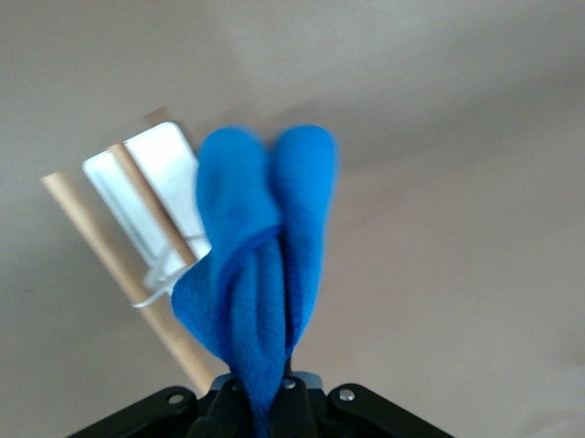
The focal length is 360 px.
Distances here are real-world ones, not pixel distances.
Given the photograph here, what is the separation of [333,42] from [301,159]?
15.9 centimetres

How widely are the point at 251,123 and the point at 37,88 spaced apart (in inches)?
8.31

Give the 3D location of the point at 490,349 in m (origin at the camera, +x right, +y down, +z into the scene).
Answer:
(0.297, 0.192, 0.534)

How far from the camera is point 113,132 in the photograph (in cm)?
36.6

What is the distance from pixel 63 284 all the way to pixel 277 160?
319 mm

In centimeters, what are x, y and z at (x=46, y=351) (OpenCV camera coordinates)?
(-30.7, 15.9, 43.2)

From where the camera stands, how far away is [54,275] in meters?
0.404

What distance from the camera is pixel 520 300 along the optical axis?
0.512m

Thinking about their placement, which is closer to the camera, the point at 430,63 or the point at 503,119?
the point at 430,63

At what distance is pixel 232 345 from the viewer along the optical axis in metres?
0.127

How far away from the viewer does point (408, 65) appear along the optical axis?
387 millimetres

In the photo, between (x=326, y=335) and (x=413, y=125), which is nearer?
(x=413, y=125)

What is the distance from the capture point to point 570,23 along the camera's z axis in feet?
1.304

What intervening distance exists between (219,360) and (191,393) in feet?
1.100

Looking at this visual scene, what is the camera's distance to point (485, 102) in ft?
1.353

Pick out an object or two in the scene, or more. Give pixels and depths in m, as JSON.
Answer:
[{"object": "towel", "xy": [260, 273], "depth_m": 0.142}, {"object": "rack", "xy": [154, 168], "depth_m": 0.378}]

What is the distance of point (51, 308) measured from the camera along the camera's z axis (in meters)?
0.416

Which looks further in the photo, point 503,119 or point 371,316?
point 371,316
